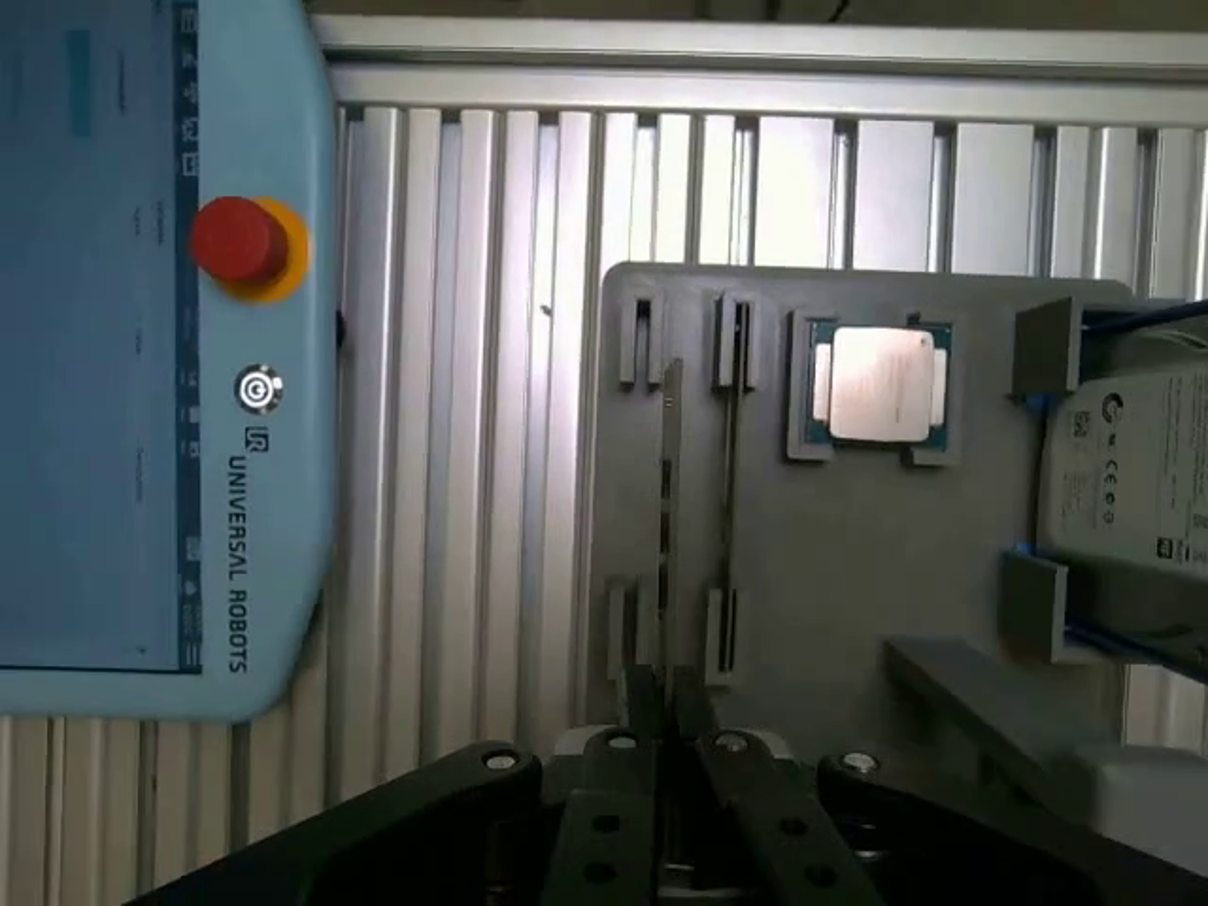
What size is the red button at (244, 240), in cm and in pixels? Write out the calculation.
Real size: about 3.0 cm
Endpoints: (191, 240), (285, 240)
Size in pixels = 285 - 191 = 94 px
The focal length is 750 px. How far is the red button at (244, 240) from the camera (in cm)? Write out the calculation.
Distance from the camera = focal length * real size / size in pixels = 750 * 3.0 / 94 = 23.9 cm
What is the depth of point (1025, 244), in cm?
29.4
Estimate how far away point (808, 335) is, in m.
0.28
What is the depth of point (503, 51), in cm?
30.0
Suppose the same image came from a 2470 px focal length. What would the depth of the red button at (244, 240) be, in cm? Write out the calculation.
Distance from the camera = focal length * real size / size in pixels = 2470 * 3.0 / 94 = 78.8 cm
